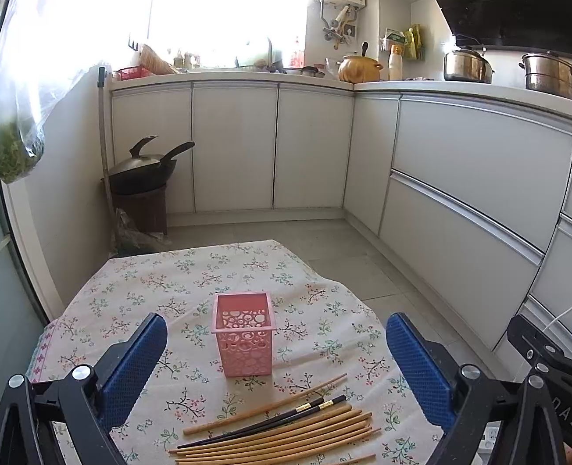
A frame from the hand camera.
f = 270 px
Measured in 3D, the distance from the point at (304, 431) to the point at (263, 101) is 1.26 m.
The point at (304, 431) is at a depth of 0.27 m.
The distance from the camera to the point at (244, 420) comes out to 0.28 m.
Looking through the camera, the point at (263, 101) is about 1.18 m away.
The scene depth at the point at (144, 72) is 1.02 m.
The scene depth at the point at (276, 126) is 1.25 m.
